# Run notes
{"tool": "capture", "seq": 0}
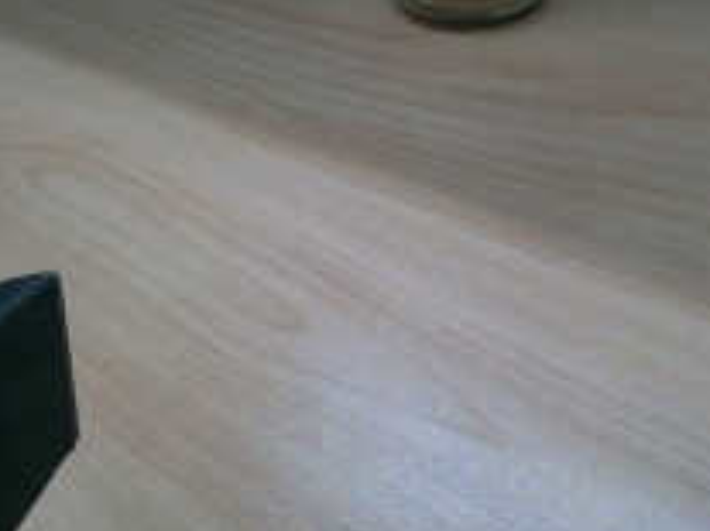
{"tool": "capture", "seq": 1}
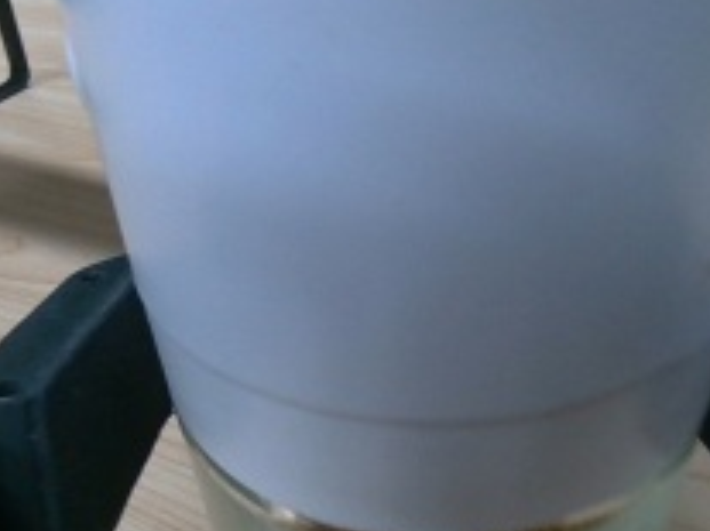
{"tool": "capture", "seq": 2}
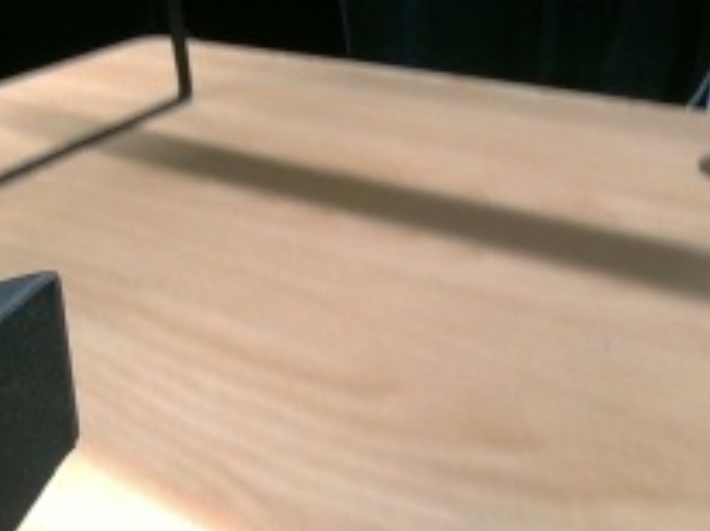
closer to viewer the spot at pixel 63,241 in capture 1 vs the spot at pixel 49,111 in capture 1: spot at pixel 63,241 in capture 1
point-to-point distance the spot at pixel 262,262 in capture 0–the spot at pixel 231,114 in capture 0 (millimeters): 57
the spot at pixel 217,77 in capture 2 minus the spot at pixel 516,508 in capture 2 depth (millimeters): 291
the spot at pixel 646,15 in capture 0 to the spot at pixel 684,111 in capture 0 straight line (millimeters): 53
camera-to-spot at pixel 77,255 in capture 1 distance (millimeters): 186
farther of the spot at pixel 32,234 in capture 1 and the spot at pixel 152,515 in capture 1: spot at pixel 32,234 in capture 1
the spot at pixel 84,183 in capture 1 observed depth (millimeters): 214
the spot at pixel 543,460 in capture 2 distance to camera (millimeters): 167
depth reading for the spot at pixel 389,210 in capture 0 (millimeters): 165
